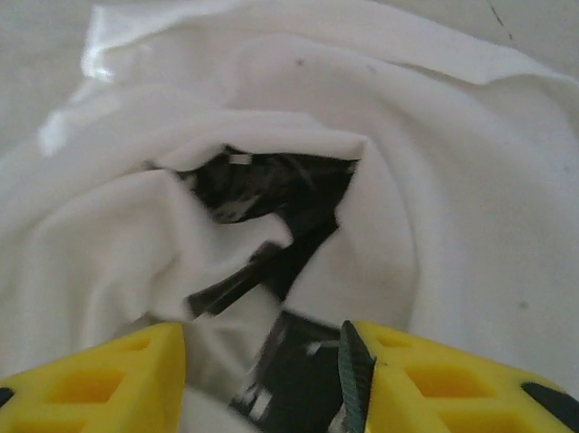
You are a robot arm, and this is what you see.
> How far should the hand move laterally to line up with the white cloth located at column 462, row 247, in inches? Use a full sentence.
Taken left-right from the claw, the white cloth located at column 462, row 247 is located 3.0 inches to the right.
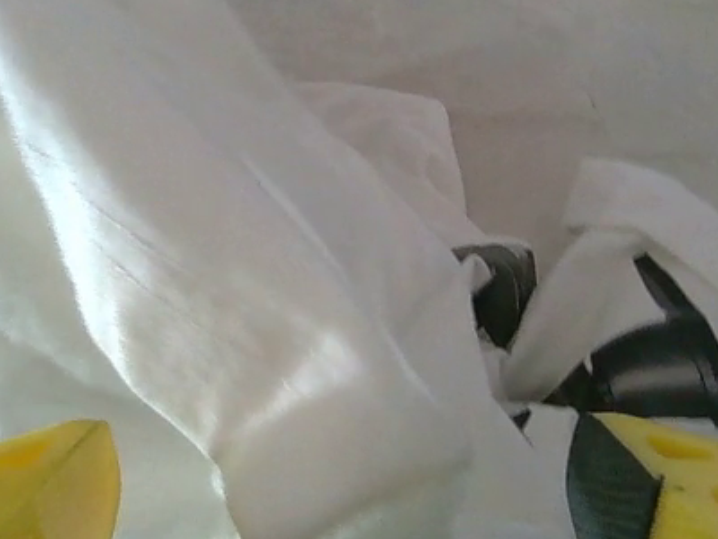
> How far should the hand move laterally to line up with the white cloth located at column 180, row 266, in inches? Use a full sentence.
Taken left-right from the claw, the white cloth located at column 180, row 266 is located 0.9 inches to the left.
